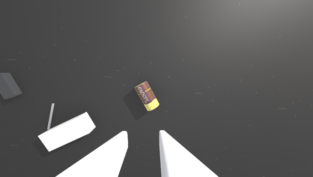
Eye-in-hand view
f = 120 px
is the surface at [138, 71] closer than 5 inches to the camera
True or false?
False
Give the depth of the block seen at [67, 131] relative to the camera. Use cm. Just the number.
21.7
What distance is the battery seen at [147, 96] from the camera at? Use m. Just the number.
0.206
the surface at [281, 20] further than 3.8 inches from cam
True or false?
True
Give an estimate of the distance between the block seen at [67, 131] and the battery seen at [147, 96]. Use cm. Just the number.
16.4
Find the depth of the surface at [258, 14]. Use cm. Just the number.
20.9
